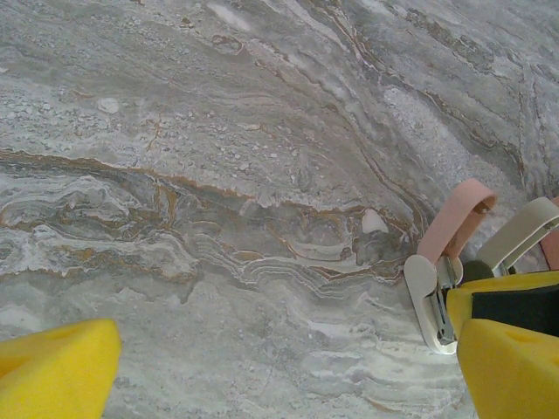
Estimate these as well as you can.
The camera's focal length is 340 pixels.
What's the camera's distance to the stapler at [428, 292] in cm? No need to be exact.
22 centimetres
Distance of the point at [244, 61] from the lens in cm? No need to be exact.
24 centimetres
Compared with the point at [452, 198], is the point at [138, 363] closer to the camera? (yes/no)
yes
What's the depth of the point at [541, 299] in this frame in cm? No need to be exact.
14 centimetres
Which sits closer to the camera, the point at [343, 34] or the point at [47, 342], in this frame?
the point at [47, 342]
